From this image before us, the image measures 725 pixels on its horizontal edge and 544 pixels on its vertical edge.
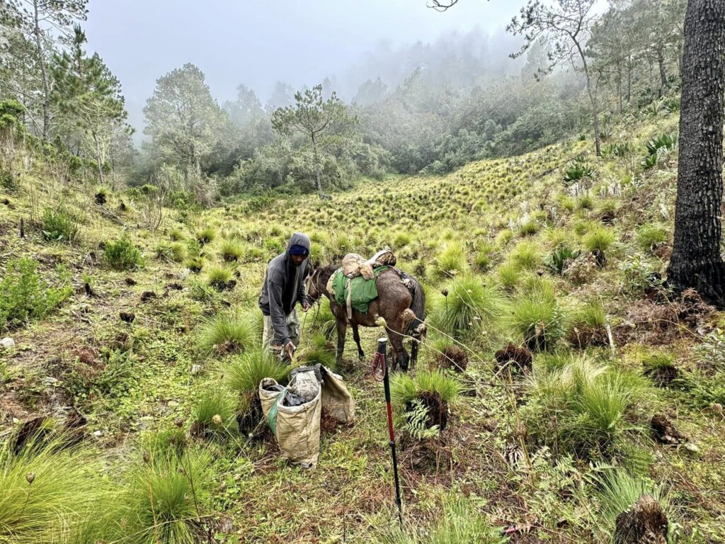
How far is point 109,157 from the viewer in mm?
35156

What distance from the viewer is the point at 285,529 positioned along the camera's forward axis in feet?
7.48

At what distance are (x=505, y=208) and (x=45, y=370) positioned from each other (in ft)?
44.2

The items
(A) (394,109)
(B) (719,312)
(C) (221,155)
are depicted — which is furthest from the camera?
(A) (394,109)

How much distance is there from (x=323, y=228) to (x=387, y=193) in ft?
37.4

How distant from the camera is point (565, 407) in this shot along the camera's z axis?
2777mm

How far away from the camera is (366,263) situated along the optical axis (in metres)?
3.86

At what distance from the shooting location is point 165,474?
2.20m

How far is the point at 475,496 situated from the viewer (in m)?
2.14

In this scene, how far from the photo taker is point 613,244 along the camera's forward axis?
19.2 feet

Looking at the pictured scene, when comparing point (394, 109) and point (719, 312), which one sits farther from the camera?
point (394, 109)

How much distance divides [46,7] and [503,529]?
2604cm

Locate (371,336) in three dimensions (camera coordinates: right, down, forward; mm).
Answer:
(145, 1061, 5379)

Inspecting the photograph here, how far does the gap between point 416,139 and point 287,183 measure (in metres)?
28.3

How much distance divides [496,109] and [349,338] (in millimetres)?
54519

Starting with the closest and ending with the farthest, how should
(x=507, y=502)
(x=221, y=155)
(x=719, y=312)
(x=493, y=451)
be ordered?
(x=507, y=502), (x=493, y=451), (x=719, y=312), (x=221, y=155)

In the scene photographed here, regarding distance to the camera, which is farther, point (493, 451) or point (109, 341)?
point (109, 341)

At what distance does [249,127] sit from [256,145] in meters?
7.21

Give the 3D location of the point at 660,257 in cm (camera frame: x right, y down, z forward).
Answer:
(452, -22, 499)

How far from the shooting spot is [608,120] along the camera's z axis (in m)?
24.8

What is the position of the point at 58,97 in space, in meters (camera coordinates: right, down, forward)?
(-15.92, -9.13, 17.19)

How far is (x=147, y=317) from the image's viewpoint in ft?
16.4

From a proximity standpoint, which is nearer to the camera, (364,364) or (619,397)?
(619,397)
